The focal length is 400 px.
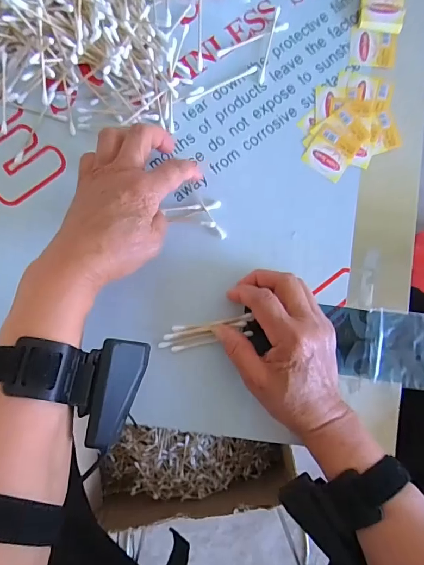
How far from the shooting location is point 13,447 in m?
0.22

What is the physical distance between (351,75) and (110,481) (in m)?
0.74

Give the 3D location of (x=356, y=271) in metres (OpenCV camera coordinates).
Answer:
(0.132, -0.010, 0.365)

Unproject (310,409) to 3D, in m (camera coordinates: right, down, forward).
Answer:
(0.074, 0.096, 0.301)

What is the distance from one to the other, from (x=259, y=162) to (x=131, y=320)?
18.7 cm

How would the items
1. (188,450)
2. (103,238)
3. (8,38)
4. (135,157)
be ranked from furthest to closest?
(188,450), (8,38), (135,157), (103,238)

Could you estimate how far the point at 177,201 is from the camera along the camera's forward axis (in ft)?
1.19

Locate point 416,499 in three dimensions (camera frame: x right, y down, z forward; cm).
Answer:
(14.3, 15.1, 27.8)

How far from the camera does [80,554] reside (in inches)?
13.00

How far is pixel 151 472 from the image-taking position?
70.2 cm

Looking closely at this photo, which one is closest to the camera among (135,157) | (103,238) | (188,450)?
(103,238)

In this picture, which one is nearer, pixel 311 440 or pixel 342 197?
pixel 311 440

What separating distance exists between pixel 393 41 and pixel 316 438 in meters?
0.37

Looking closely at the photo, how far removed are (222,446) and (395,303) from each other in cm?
45.7

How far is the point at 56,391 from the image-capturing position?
0.801 feet

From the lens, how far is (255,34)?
37.9 cm

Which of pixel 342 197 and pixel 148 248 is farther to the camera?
pixel 342 197

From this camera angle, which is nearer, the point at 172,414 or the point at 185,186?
the point at 185,186

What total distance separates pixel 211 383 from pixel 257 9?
374 millimetres

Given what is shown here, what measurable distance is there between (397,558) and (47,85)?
1.510 feet

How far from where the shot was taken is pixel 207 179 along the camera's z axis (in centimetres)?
36.8

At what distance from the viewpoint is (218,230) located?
0.36 meters

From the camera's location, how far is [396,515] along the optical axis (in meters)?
0.27
